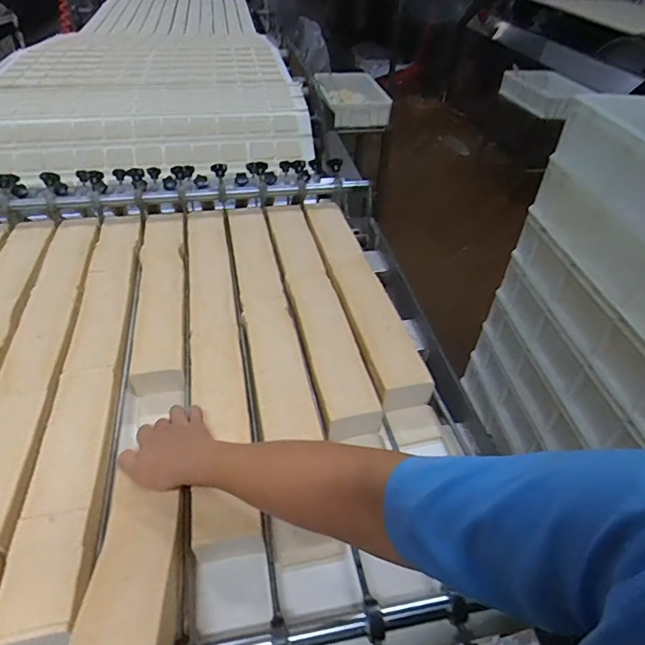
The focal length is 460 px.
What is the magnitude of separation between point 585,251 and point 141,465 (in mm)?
1012

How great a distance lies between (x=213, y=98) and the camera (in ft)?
5.08

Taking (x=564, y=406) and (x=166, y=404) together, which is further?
(x=564, y=406)

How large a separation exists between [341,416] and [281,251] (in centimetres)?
41.3

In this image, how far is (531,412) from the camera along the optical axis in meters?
1.22

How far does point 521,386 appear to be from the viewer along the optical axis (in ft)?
4.24

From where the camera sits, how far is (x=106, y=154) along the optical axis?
1.38 meters

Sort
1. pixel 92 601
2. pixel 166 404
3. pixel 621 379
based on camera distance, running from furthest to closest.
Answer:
pixel 621 379
pixel 166 404
pixel 92 601

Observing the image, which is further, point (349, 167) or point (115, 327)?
point (349, 167)

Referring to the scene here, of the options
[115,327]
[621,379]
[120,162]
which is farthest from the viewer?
[120,162]

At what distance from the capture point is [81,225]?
0.95m

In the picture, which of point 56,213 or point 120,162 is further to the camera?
point 120,162

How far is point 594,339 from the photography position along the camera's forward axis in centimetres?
101.4

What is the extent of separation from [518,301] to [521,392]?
25.9cm

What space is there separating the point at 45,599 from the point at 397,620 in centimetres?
35.0

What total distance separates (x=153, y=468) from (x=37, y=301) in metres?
0.46

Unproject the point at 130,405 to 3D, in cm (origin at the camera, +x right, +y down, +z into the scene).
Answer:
(-29.2, 12.7, 69.7)

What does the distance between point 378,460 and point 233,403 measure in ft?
0.94

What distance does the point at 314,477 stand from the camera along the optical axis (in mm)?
411

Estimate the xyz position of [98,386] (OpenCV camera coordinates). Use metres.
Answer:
(-0.318, 0.090, 0.649)

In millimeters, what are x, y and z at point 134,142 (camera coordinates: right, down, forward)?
(-578, -552, 1404)

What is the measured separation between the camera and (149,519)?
0.51 meters

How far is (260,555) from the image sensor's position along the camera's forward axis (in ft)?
1.75
